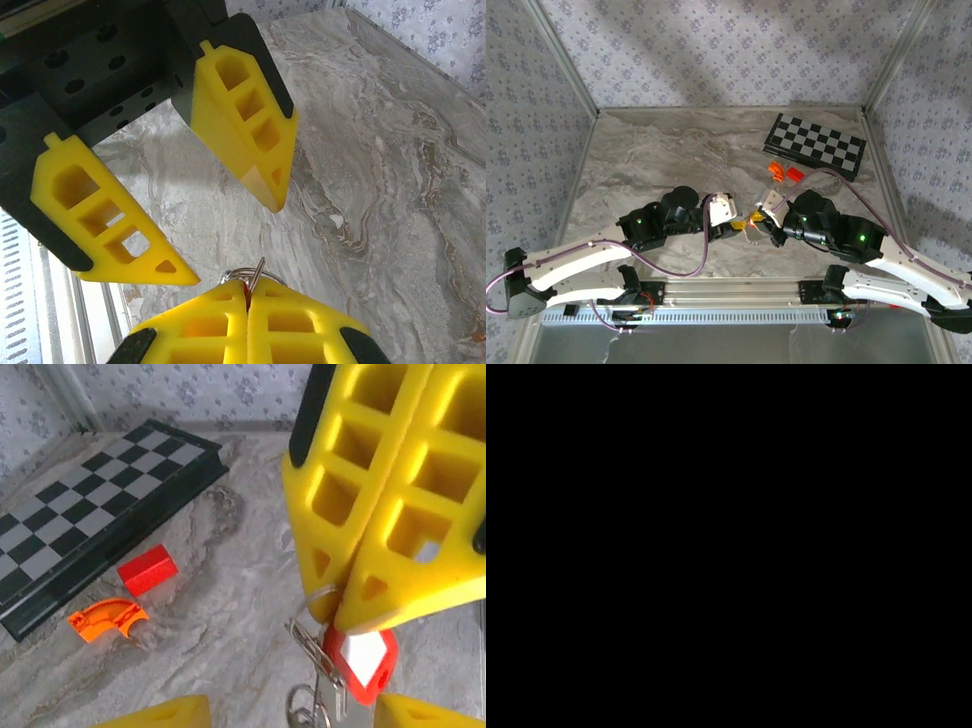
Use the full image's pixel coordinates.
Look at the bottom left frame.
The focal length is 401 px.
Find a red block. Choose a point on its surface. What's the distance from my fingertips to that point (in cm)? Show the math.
Where the fingertips would meet: pixel (290, 717), depth ~ 9.3 cm
Red block: pixel (147, 569), depth ~ 45.5 cm
Ahead = object depth - fingertip depth = 45.5 - 9.3 = 36.2 cm
Right of the fingertips ~ -15.7 cm
Down from the fingertips ~ -3.3 cm
Straight-line distance = sqrt(ahead**2 + right**2 + down**2) = sqrt(36.2**2 + (-15.7)**2 + (-3.3)**2) = 39.6 cm
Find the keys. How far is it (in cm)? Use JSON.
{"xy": [359, 667], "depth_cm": 10.8}
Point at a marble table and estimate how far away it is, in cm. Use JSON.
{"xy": [228, 608], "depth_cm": 43.8}
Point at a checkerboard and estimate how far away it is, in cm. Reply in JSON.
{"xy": [77, 516], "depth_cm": 52.2}
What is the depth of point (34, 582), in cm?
45.4
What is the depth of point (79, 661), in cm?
42.4
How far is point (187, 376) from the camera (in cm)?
69.9
